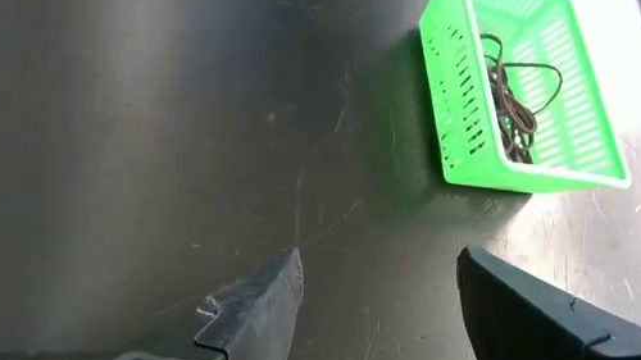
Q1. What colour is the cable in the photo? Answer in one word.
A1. Black

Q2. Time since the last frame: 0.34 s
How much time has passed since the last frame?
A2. 0.34 s have passed since the last frame.

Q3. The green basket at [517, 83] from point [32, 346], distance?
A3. I get 32.4cm.

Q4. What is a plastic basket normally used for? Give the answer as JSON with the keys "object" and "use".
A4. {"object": "plastic basket", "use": "holding and carrying small items"}

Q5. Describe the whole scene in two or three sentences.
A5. A bright green plastic basket with slotted sides sits on a dark, scratched surface, with a tangled dark cable inside it. Two dark gripper fingers reach in from the bottom edge of the view. Bright light reflects off the surface on the right side.

